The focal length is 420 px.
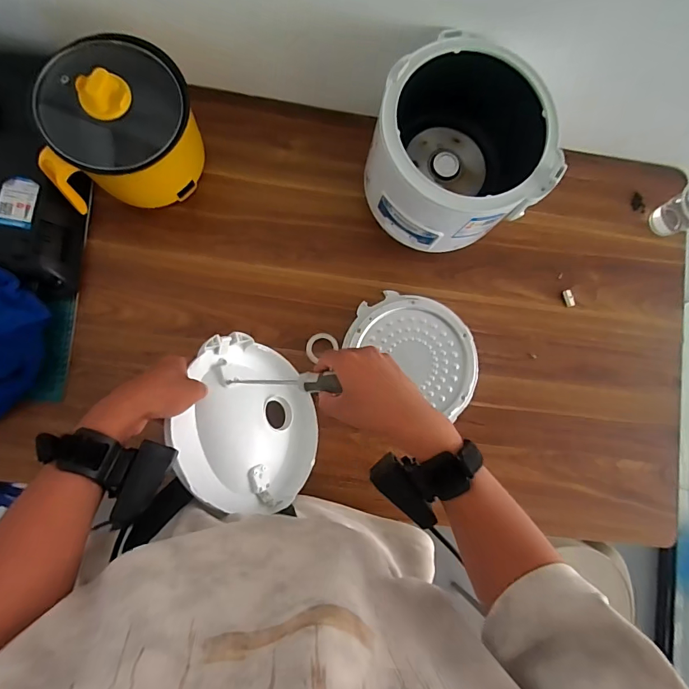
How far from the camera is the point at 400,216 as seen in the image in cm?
54.5

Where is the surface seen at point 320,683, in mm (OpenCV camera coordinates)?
(-12, 177, 219)

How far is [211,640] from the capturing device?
0.851 feet

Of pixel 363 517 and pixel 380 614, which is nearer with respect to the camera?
pixel 380 614

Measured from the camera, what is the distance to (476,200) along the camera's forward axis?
1.562 feet

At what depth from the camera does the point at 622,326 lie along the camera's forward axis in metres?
0.673

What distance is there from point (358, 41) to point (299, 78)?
116 mm

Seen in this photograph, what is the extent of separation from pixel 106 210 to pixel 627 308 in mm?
810

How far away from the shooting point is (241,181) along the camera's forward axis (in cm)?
62.5

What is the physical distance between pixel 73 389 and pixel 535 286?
69.6 centimetres

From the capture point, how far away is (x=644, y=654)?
0.269m

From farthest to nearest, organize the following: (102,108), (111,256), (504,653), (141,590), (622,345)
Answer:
(622,345) → (111,256) → (102,108) → (504,653) → (141,590)

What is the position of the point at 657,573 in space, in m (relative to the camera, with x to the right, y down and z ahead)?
(1.042, 0.761, 1.396)

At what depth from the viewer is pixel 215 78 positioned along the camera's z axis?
70.0 centimetres

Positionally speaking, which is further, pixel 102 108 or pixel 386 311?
pixel 386 311

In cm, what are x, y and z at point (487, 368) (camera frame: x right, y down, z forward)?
(21.6, 3.6, 63.2)

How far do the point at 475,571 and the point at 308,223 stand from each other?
48.6 centimetres

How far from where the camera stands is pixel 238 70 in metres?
0.702

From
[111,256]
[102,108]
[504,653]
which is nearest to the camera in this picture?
[504,653]

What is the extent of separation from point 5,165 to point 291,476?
1.840 ft

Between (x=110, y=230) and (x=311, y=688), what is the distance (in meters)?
0.599

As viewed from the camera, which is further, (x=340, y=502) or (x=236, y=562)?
(x=340, y=502)

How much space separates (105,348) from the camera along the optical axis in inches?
23.13
